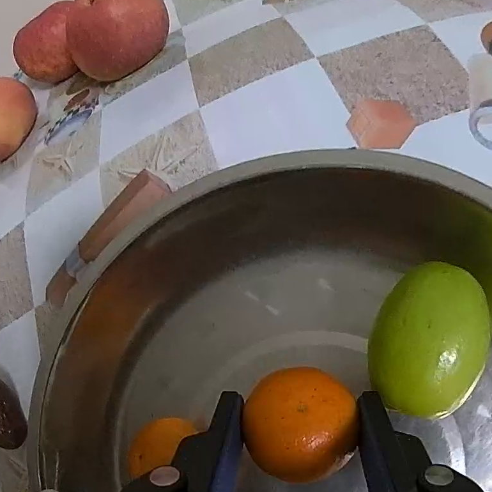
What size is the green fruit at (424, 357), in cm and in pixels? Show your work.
Actual size: about 4.6 cm
Endpoints: (407, 414), (453, 265)
Size in pixels = sqrt((453 - 407)^2 + (414 - 265)^2) = 156 px
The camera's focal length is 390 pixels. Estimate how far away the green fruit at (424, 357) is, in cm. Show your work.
Depth = focal length * actual size / size in pixels = 390 * 4.6 / 156 = 11.5 cm
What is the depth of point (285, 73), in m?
0.173
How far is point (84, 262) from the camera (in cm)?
18.0
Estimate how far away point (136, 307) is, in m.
0.152
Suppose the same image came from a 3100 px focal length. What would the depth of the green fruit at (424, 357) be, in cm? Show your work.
Depth = focal length * actual size / size in pixels = 3100 * 4.6 / 156 = 91.4 cm
